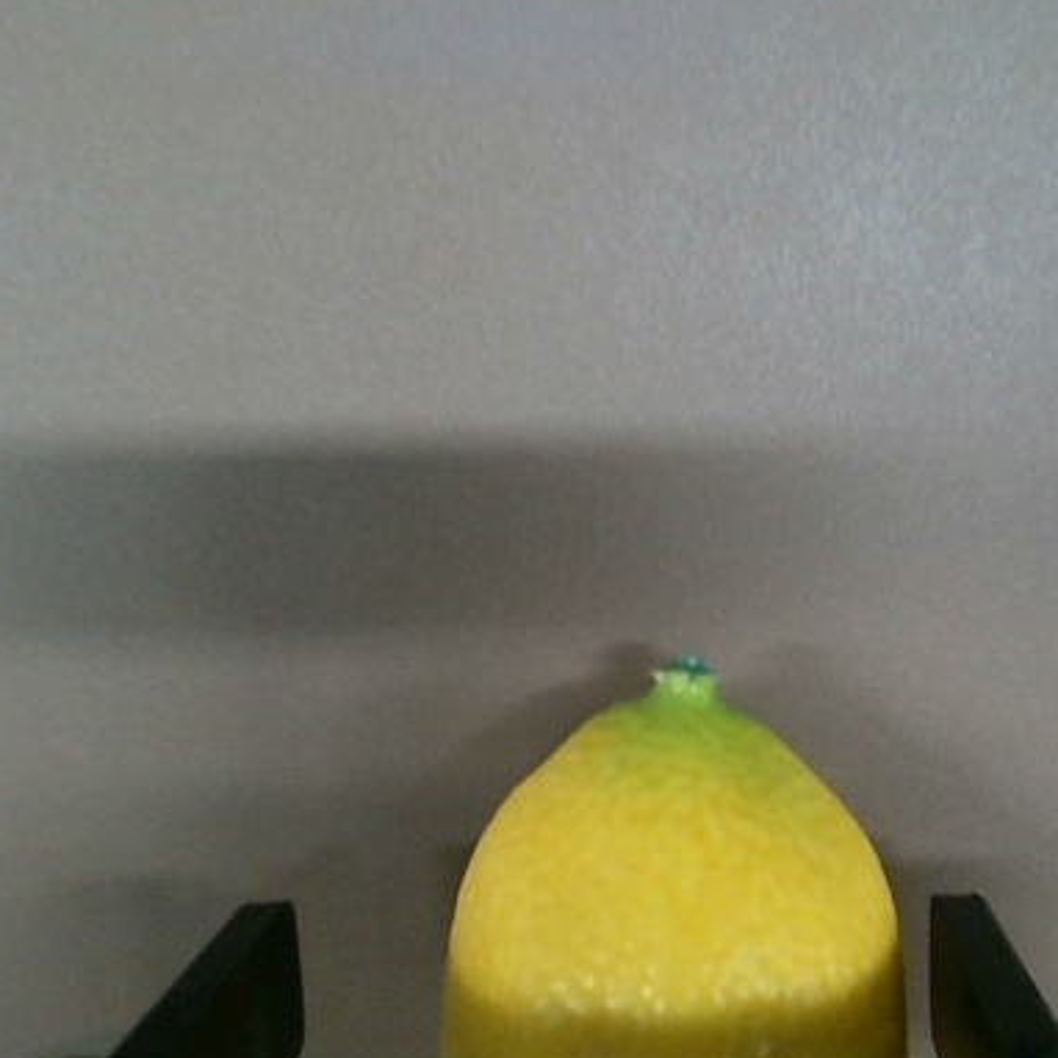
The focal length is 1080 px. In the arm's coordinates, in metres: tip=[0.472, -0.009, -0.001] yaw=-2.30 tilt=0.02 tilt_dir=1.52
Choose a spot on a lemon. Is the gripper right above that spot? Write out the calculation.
Lemon: pixel (671, 1006)
Where the gripper would land: (617, 915)
Offset right in the image ≈ 0.010 m
Offset up in the image ≈ 0.013 m, ignoring height (the point only appears below the landing spot because of the viewpoint)
Image right, in the arm's axes = (cos(yaw), sin(yaw)) = (cos(-2.30), sin(-2.30)) = (-0.666, -0.746)
Image up, in the arm's axes = (-sin(yaw), cos(yaw)) = (0.746, -0.666)
Move = offset right × image right + offset up × image up = 0.010 × (-0.666, -0.746) + 0.013 × (0.746, -0.666) = (0.003, -0.016) m
Target = tip + move = (0.472, -0.009) + (0.003, -0.016) = (0.475, -0.025) m
Distance to move = √(0.003² + (-0.016)²) = 0.016 m
Lined up (within 0.02 m)? 0.016 < 0.02, so yes
